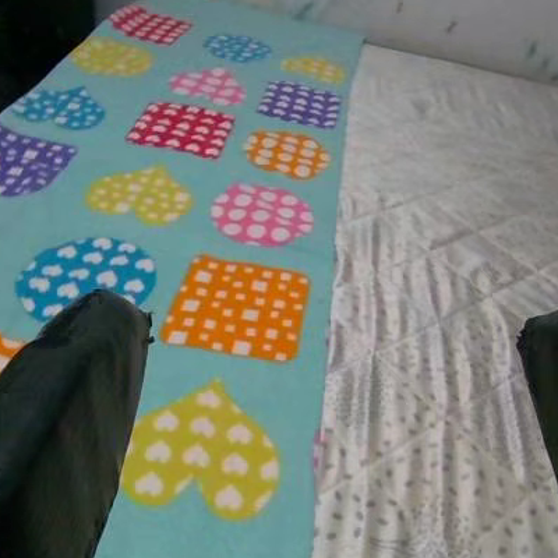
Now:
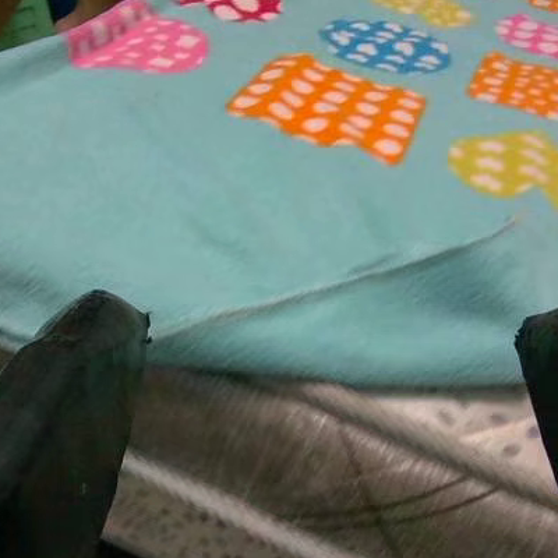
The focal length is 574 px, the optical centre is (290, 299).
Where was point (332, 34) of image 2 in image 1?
[32, 279]
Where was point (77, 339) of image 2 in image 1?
on the gripper
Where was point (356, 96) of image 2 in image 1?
hidden
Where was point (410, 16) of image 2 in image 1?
[125, 216]
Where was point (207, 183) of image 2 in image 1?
out of view
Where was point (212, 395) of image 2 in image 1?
out of view
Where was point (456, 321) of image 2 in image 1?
out of view
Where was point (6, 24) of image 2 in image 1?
out of view
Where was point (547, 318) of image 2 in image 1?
on the gripper
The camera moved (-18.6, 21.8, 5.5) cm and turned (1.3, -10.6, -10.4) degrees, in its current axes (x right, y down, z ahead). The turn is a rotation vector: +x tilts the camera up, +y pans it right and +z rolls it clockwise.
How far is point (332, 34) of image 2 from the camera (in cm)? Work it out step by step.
In image 1: (32, 279)
Lens distortion: small
With the camera's turn undone = (32, 279) rotated by (-1.3, 10.6, 10.4) degrees = (157, 259)
Parallax in y = 259 - 34 = 225 px
Pixels from centre = 259 - 299 = -40 px
Depth = (focal length * move down - pixels from centre * move ahead) / parallax = (574 * 21.8 - (-40) * 5.5) / 225 = (12513.2 - (-220)) / 225 = 12733.2 / 225 = 56.6 cm
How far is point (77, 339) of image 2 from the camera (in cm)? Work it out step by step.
In image 1: it moves with the camera, so can't triangulate
Estimated depth ~ 7.7 cm
